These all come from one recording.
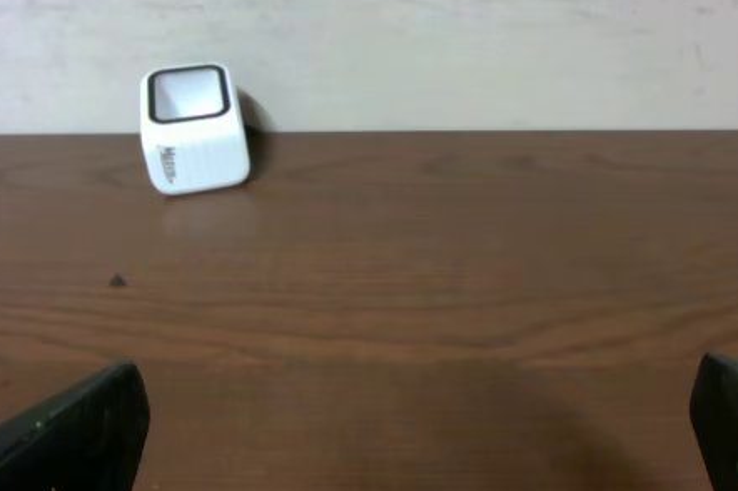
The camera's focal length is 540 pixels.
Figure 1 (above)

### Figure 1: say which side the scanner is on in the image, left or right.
Left

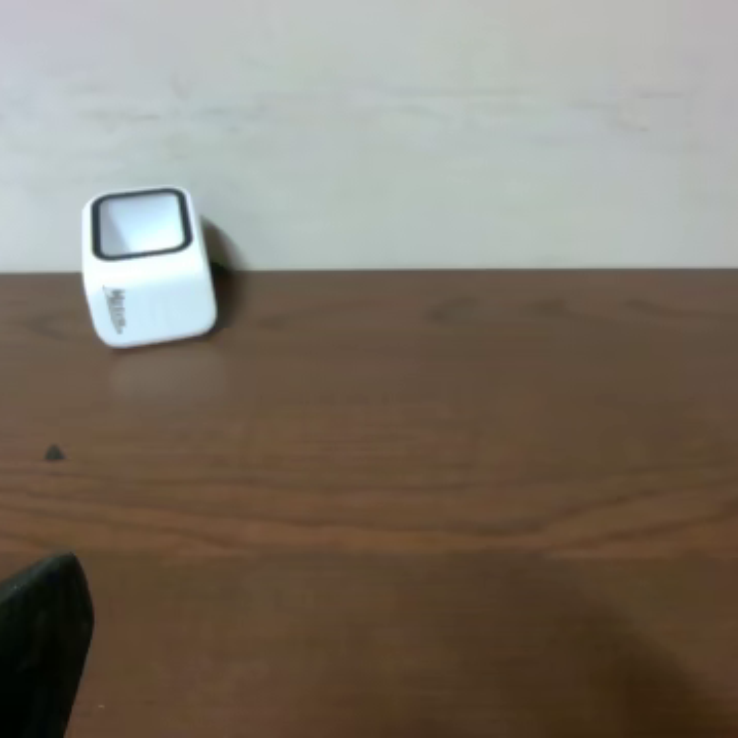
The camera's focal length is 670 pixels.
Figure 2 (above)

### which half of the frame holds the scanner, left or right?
Left

